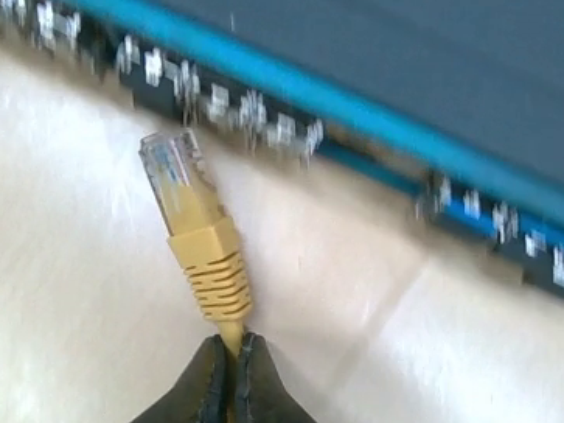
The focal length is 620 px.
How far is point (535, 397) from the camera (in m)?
0.15
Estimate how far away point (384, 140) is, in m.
0.11
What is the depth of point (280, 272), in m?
0.15
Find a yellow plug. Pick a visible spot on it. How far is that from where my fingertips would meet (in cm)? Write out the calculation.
Where the fingertips would meet: at (236, 351), depth ≈ 14.9 cm
Yellow plug: at (204, 240), depth ≈ 13.1 cm
Forward = object depth - fingertip depth = 13.1 - 14.9 = -1.8 cm
Right of the fingertips ≈ -0.6 cm
Down from the fingertips ≈ -2.6 cm
Distance = √(forward² + right² + down²) = √((-1.8)² + (-0.6)² + (-2.6)²) = 3.2 cm
